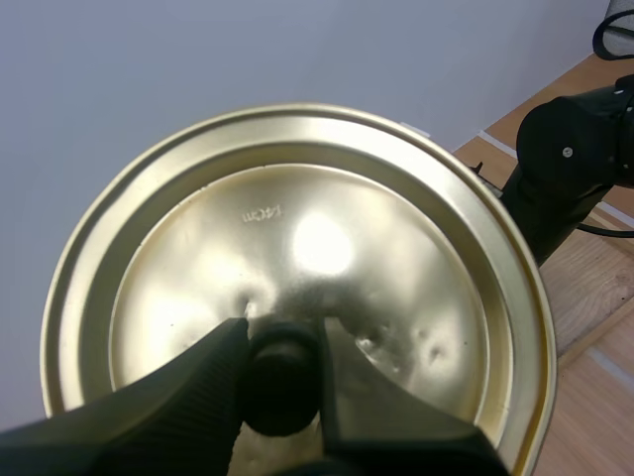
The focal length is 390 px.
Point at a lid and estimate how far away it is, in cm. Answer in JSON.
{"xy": [317, 228], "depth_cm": 13.5}
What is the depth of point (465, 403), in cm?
13.1
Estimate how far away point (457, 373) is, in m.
0.132
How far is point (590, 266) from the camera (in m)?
0.443
